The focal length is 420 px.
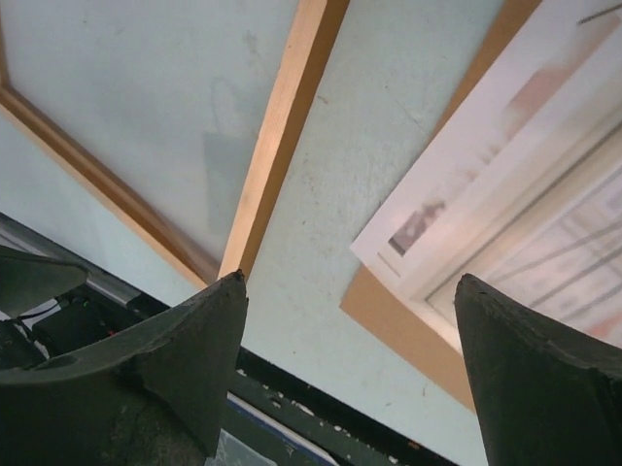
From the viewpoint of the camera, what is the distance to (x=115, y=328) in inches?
20.47

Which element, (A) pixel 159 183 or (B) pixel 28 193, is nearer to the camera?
(A) pixel 159 183

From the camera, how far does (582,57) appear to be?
5.96 inches

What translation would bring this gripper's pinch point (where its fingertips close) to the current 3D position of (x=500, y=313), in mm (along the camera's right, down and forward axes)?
(33, 3, -49)

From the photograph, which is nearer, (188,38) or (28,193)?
(188,38)

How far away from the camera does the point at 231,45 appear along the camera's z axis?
25.4 cm

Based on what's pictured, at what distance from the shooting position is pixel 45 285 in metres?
0.324

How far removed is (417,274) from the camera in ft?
0.794

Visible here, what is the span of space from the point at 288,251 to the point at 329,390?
0.429 feet

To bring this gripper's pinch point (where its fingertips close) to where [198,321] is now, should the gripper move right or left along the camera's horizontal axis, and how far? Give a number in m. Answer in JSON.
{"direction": "left", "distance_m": 0.041}

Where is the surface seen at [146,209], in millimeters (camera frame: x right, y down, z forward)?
(-143, -21, 383)

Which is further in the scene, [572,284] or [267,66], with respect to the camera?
[267,66]

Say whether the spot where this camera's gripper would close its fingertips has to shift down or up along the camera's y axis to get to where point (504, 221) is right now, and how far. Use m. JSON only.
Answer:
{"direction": "up", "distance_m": 0.022}

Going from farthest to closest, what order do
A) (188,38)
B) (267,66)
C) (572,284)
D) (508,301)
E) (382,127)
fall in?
(188,38) → (267,66) → (382,127) → (572,284) → (508,301)

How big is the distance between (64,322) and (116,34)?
34.0 centimetres

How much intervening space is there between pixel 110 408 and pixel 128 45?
0.998 ft

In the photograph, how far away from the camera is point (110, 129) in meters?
0.367

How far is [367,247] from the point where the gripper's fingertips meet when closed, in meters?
0.111

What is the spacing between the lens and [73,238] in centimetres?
51.3

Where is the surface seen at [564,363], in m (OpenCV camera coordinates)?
(0.045, 0.023, 0.069)

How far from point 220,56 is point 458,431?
295 mm

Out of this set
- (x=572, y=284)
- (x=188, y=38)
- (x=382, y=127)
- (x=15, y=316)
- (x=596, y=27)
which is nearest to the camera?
(x=596, y=27)

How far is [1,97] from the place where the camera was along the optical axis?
1.419 feet

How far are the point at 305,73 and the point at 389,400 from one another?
238mm

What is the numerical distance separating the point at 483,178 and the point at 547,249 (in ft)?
0.152

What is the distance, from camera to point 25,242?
1.987 feet

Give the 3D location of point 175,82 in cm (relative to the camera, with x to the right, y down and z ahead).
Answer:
(-9.2, -10.3, 29.6)
